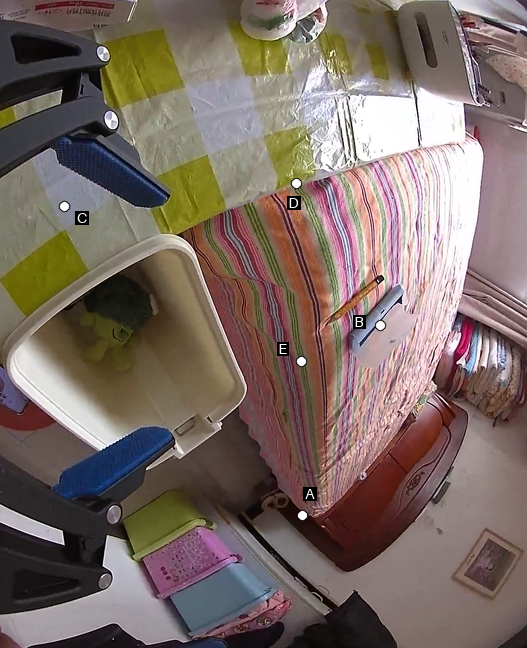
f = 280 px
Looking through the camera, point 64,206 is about 12.4 cm away.
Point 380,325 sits 45.5 cm from the camera.
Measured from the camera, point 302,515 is 164.1 cm away.
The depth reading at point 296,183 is 24.4 cm.
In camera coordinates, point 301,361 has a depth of 42.8 cm.
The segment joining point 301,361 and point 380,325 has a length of 15.9 cm.
